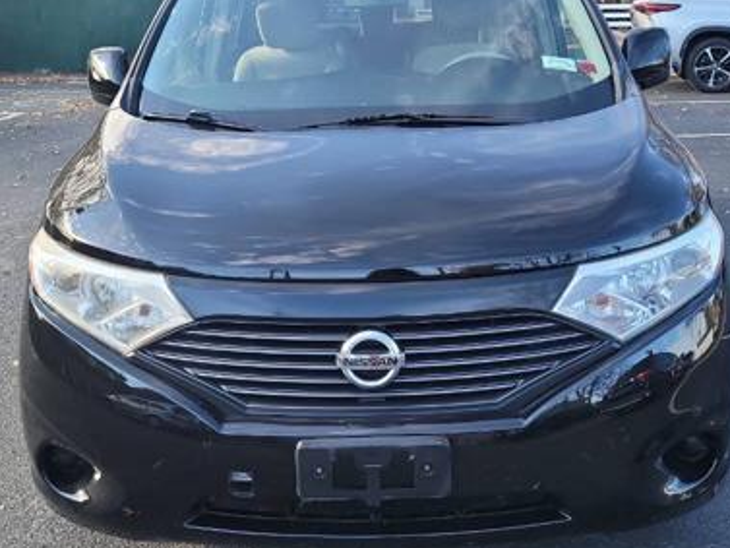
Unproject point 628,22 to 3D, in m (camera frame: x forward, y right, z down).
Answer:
(16.57, 4.87, -4.66)

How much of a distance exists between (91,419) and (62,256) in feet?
1.42

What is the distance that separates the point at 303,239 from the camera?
2.16 meters

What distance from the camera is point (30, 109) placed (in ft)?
44.3

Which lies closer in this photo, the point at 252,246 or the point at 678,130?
the point at 252,246

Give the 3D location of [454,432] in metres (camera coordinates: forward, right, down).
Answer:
(2.05, 0.20, 0.35)

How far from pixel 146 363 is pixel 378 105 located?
49.7 inches

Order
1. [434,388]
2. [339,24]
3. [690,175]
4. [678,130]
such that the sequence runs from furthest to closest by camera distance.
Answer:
[678,130]
[339,24]
[690,175]
[434,388]

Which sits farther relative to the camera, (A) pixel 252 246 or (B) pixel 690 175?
(B) pixel 690 175

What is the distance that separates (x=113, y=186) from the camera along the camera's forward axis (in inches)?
98.1

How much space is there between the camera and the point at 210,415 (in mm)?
2109

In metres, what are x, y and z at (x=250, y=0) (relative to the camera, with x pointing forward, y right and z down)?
(3.52, -0.45, -1.07)

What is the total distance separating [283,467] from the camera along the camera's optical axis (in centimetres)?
208

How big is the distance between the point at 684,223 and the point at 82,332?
155 centimetres

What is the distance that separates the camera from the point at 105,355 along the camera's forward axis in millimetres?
2181

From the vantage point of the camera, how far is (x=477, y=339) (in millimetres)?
2074

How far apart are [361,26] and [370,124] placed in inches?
29.0

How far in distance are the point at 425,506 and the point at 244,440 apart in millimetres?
453

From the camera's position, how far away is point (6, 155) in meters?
9.50

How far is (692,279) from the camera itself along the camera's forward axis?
7.46 feet

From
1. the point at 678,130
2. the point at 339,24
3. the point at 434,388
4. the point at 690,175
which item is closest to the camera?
the point at 434,388

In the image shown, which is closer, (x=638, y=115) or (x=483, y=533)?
(x=483, y=533)

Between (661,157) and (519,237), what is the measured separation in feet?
2.40
